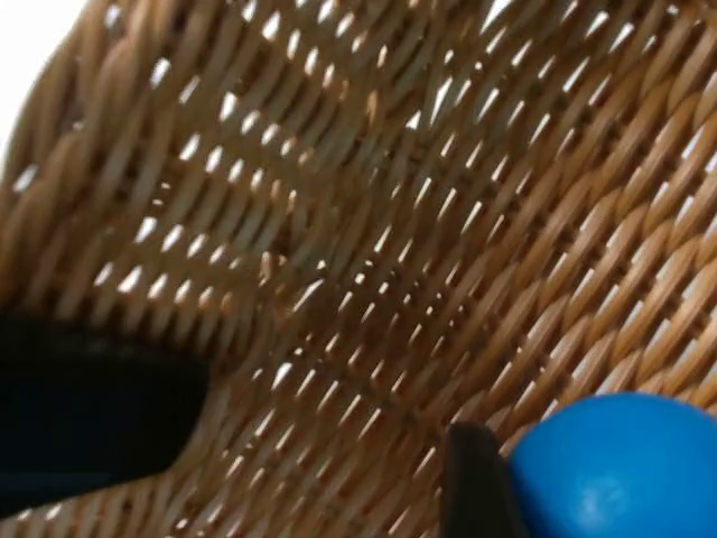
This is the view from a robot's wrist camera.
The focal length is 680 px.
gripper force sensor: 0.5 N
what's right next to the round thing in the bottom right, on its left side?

a dark, blurry gripper-like part

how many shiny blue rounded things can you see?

there's just one.

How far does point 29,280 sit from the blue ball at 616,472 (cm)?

approx. 8.8 cm

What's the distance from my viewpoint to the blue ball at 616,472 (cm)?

approx. 9.5 cm

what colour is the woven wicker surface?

brown

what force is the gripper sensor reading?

0.5 N

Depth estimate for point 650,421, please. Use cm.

approx. 10.0 cm

